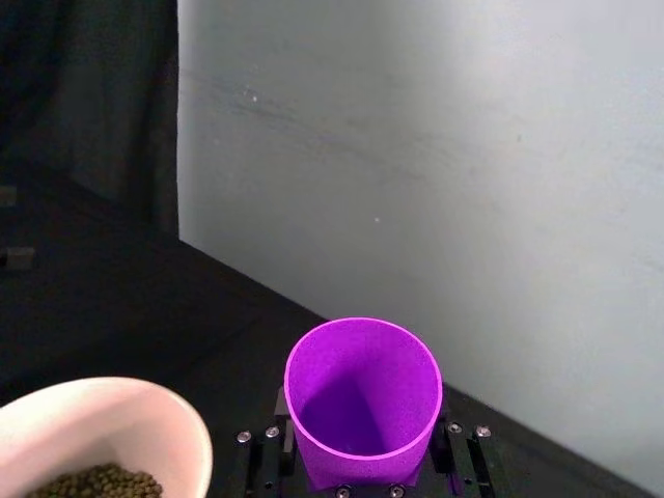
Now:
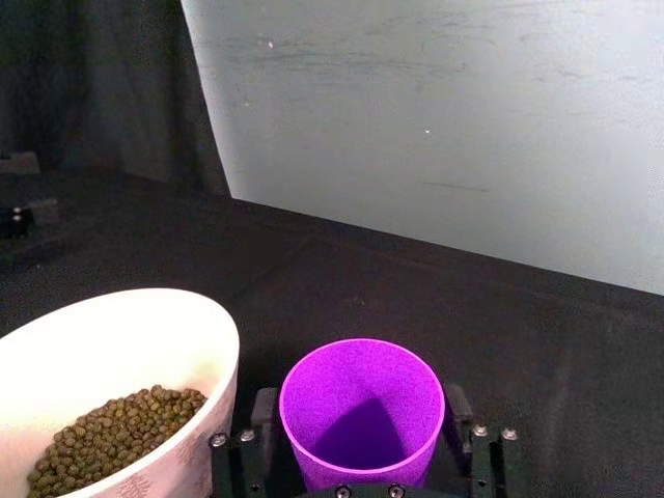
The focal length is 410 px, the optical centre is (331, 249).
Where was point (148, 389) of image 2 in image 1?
[102, 466]
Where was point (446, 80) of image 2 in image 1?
[404, 182]
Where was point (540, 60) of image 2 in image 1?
[481, 192]
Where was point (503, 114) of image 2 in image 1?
[444, 225]
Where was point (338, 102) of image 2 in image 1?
[305, 169]
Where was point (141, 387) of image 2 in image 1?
[96, 463]
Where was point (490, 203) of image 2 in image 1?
[417, 294]
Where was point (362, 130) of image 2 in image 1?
[321, 199]
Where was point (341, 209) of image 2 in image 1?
[284, 262]
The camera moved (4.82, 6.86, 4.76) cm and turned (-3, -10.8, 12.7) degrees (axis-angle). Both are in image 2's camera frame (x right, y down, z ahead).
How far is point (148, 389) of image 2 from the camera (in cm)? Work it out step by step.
Same point in image 1: (102, 466)
Lens distortion: small
Without the rotation = (102, 466) rotated by (3, 10.8, -12.7) degrees = (243, 458)
Disparity in x = 243 − 148 = 95 px
Pixels from centre = 243 − 331 = -88 px
Depth = (focal length × move right − pixels from centre × move ahead) ÷ disparity = (410 × 4.82 − (-88) × 4.76) ÷ 95 = (1976.2 − (-418.88)) ÷ 95 = 2395.08 ÷ 95 = 25.2 cm
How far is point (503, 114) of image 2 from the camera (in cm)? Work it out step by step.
Same point in image 1: (444, 225)
Lens distortion: small
Without the rotation = (444, 225) rotated by (3, 10.8, -12.7) degrees = (522, 166)
Disparity in y = 166 − 114 = 52 px
Pixels from centre = 166 − 249 = -83 px
Depth = (focal length × move down − pixels from centre × move ahead) ÷ disparity = (410 × 6.86 − (-83) × 4.76) ÷ 52 = (2812.6 − (-395.08)) ÷ 52 = 3207.68 ÷ 52 = 61.7 cm
